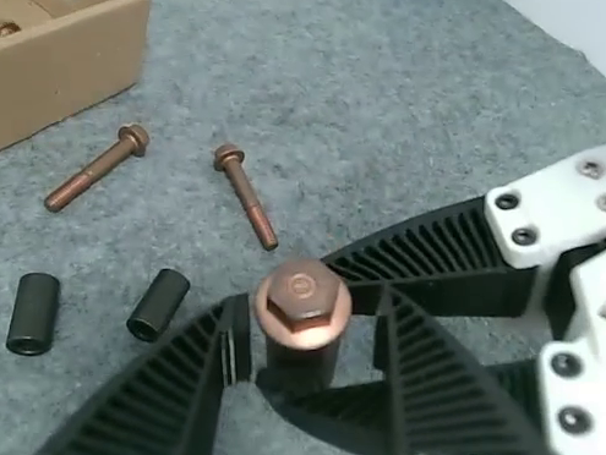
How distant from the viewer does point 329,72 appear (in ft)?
1.186

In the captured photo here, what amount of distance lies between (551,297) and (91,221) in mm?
184

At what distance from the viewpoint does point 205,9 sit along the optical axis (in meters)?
0.339

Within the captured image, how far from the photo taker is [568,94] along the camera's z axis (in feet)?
1.556

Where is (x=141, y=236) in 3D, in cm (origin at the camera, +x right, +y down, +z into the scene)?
(-7.3, 0.4, 24.9)

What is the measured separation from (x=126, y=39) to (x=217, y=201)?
0.096 m

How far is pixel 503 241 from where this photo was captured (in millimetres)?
142

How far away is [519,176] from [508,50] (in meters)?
0.132

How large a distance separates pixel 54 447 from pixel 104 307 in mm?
153

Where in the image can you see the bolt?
[301, 302]

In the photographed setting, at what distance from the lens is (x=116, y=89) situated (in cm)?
29.1

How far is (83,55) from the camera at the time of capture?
0.865ft

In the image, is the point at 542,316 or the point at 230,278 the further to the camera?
the point at 230,278

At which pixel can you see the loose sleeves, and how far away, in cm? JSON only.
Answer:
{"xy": [33, 313], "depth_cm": 20.7}

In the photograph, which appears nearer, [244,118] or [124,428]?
[124,428]

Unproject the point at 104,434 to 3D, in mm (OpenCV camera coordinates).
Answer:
(-30, 31, 83)

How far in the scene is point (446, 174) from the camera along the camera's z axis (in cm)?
36.7

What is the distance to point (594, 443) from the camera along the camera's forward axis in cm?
10.9

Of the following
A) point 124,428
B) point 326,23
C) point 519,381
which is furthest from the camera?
point 326,23
